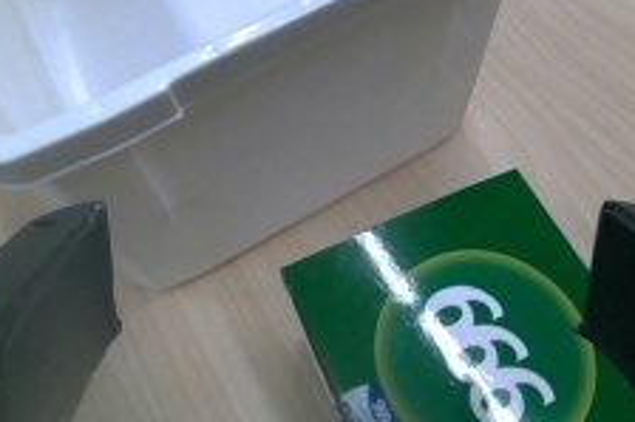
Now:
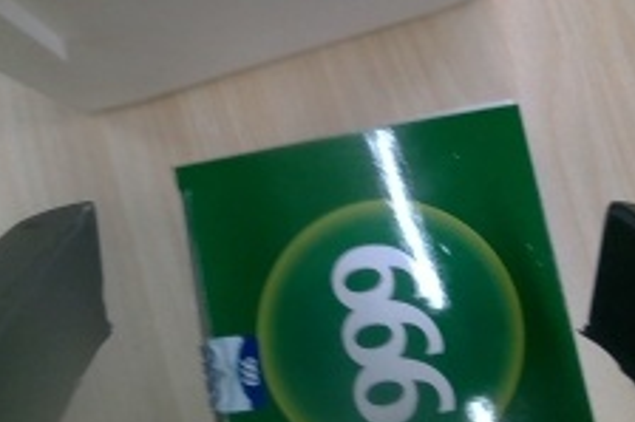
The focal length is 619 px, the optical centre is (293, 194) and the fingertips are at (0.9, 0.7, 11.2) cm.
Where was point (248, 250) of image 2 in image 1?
[354, 314]
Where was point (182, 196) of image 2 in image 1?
[288, 293]
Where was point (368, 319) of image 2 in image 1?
[463, 344]
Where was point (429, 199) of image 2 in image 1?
[480, 245]
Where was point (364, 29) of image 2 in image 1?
[376, 175]
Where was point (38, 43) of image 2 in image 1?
[160, 202]
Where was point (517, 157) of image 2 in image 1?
[533, 204]
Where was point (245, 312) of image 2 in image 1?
[364, 364]
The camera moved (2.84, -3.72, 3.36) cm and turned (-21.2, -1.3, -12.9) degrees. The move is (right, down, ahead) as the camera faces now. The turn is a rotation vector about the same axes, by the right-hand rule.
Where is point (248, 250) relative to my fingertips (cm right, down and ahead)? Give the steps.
Match in image 1: (354, 314)
Lens distortion: small
Without the rotation = (354, 314) rotated by (21.2, 1.3, 12.9) degrees = (365, 97)
Shift in y = 97 − 250 = -153 px
Pixels from centre = 97 − 194 = -97 px
Depth = (focal length × move down − pixels from centre × move ahead) / shift = (619 × (-3.72) − (-97) × 3.36) / (-153) = (-2302.68 − (-325.92)) / (-153) = -1976.76 / (-153) = 12.9 cm
Right of the camera = (x − centre x) × depth / focal length = (248 − 293) × 12.9 / 619 = -0.9 cm
Down from the camera = (y − centre y) × depth / focal length = (250 − 194) × 12.9 / 619 = 1.2 cm
Offset = (right, down, depth) − fingertips = (-0.9, 1.2, 12.9) − (0.9, 0.7, 11.2) = (-1.8, 0.5, 1.7) cm
Between the fingers? maybe
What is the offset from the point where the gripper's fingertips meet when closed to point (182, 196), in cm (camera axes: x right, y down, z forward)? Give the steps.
Match in image 1: (288, 293)
Lens distortion: small
Without the rotation = (288, 293) rotated by (21.2, 1.3, 12.9) degrees = (306, 61)
Shift in y = 61 − 196 = -135 px
Pixels from centre = 61 − 194 = -133 px
Depth = (focal length × move down − pixels from centre × move ahead) / shift = (619 × (-3.72) − (-133) × 3.36) / (-135) = (-2302.68 − (-446.88)) / (-135) = -1855.8 / (-135) = 13.7 cm
Right of the camera = (x − centre x) × depth / focal length = (182 − 293) × 13.7 / 619 = -2.5 cm
Down from the camera = (y − centre y) × depth / focal length = (196 − 194) × 13.7 / 619 = 0.0 cm
Offset = (right, down, depth) − fingertips = (-2.5, 0.0, 13.7) − (0.9, 0.7, 11.2) = (-3.4, -0.7, 2.5) cm
Between the fingers? no
